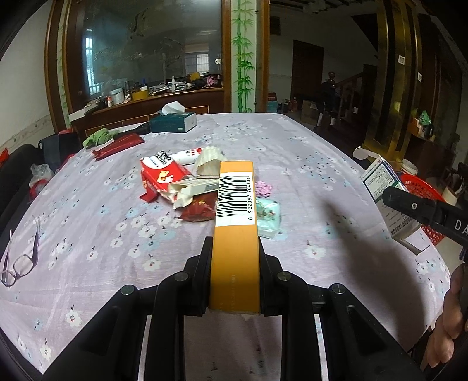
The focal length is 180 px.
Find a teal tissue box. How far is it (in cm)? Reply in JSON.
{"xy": [184, 122], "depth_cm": 52.3}
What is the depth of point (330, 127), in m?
2.795
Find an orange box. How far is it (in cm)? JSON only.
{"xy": [234, 281], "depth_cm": 7.9}
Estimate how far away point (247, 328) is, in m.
0.131
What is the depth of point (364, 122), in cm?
218.8
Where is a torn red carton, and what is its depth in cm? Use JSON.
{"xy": [160, 170], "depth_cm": 26.1}
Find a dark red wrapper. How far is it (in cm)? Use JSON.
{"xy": [129, 140], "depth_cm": 48.0}
